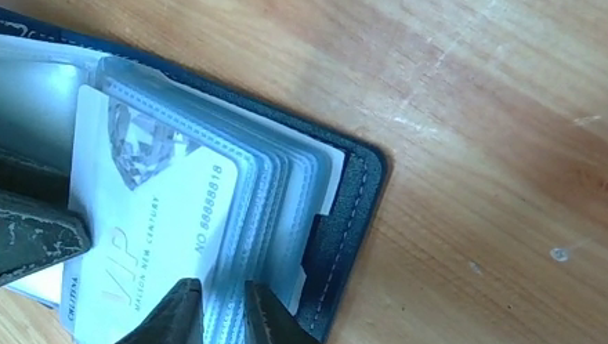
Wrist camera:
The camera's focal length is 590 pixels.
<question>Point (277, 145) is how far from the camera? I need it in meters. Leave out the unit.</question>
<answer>0.135</answer>
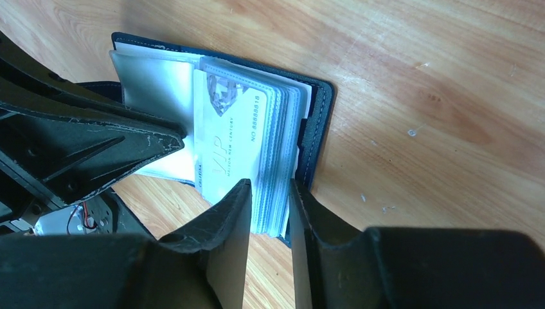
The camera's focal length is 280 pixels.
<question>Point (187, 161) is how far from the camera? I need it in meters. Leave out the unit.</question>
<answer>0.200</answer>
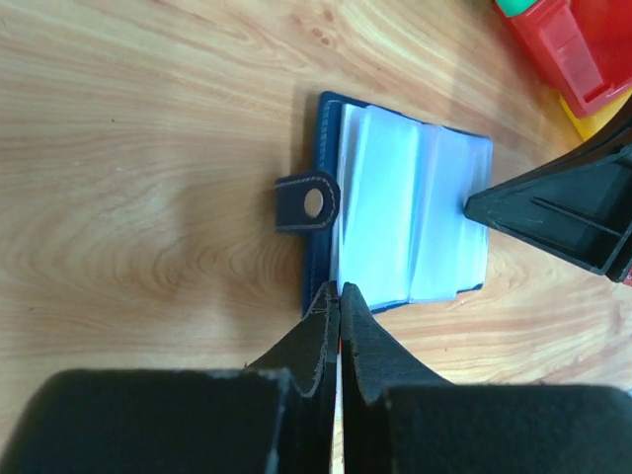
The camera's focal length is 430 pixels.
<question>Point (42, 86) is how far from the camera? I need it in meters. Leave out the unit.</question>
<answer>0.130</answer>
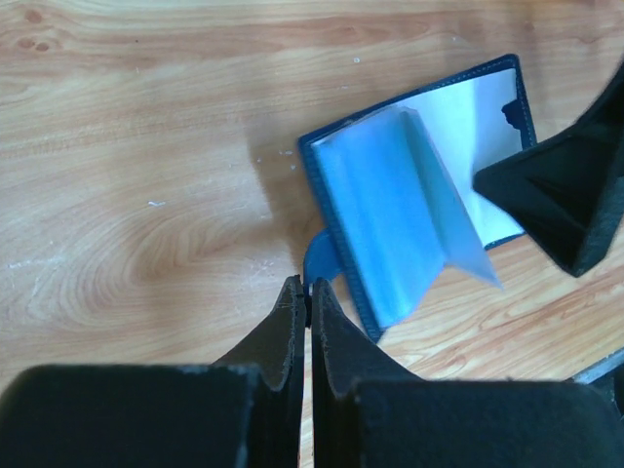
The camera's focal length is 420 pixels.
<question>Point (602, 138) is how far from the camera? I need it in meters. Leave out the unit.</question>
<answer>0.157</answer>
